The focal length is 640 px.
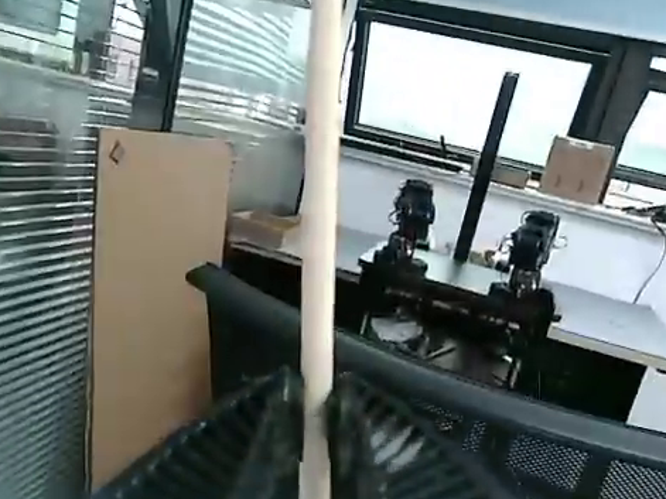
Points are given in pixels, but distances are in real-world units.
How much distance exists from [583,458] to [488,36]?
1.949m

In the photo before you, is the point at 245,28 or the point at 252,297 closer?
the point at 252,297

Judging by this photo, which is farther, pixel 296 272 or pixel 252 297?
pixel 296 272

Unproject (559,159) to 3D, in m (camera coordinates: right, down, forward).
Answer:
(0.703, -0.280, 2.001)

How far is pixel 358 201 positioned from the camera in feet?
7.128

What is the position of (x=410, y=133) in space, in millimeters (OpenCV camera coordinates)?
(281, -418, 2323)

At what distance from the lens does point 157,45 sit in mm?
1307

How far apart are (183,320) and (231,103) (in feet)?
1.807

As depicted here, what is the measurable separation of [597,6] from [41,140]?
169.4 centimetres

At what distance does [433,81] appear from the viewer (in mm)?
2277

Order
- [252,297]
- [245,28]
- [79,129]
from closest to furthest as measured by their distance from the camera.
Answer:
[252,297], [79,129], [245,28]

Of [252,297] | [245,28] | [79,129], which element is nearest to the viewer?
[252,297]

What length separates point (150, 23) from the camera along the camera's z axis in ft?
4.186

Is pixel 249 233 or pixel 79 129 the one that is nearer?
pixel 79 129

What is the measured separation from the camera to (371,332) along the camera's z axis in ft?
4.381

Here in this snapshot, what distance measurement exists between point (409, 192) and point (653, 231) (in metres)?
1.067

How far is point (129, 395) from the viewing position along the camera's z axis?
128.6cm

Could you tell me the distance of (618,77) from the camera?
204.3cm

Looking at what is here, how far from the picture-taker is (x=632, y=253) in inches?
77.18

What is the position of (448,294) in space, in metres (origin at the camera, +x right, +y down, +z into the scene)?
(0.227, 0.089, 1.242)

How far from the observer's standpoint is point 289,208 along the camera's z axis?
2.053m

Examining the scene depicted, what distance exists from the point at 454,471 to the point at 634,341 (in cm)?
163.7

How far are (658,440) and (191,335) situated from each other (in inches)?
45.63
